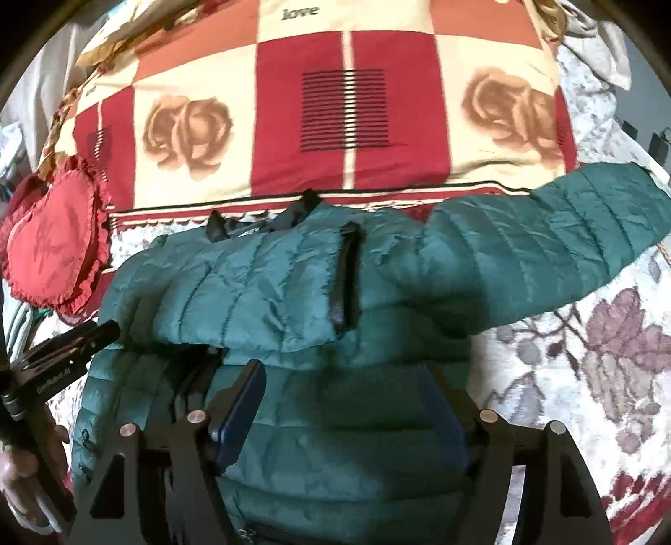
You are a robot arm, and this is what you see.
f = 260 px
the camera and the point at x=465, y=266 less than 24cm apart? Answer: Yes
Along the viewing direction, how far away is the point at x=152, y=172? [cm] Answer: Roughly 34.1cm
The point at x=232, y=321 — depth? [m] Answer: Roughly 0.200m
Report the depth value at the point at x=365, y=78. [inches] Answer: Roughly 10.4in
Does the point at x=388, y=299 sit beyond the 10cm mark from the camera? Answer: Yes
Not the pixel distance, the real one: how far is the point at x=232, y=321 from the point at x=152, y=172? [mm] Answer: Roughly 381mm
